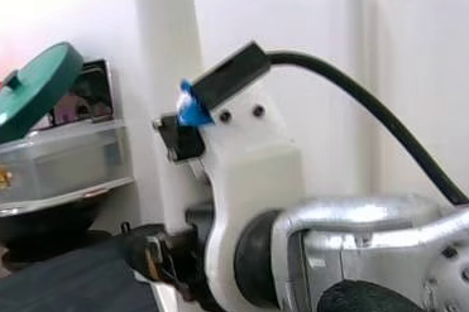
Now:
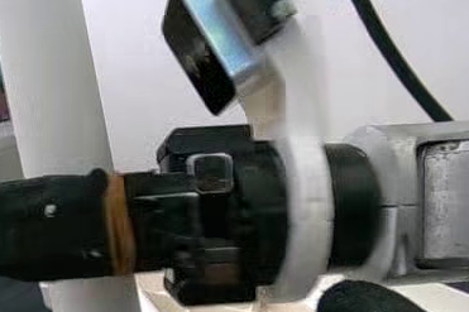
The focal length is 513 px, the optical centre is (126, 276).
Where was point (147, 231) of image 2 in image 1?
moved
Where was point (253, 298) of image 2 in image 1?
moved
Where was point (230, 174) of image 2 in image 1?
moved
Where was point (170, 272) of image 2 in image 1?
moved
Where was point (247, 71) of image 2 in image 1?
moved
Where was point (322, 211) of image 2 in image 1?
moved
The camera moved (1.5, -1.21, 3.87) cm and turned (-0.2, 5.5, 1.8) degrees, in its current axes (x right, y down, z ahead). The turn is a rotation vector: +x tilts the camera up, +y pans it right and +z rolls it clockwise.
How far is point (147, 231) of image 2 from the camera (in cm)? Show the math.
Same point in image 1: it moved, so can't triangulate
Depth by eye ~ 15.2 cm
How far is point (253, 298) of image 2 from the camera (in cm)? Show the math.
Same point in image 1: it moved, so can't triangulate
Depth by eye ~ 16.4 cm
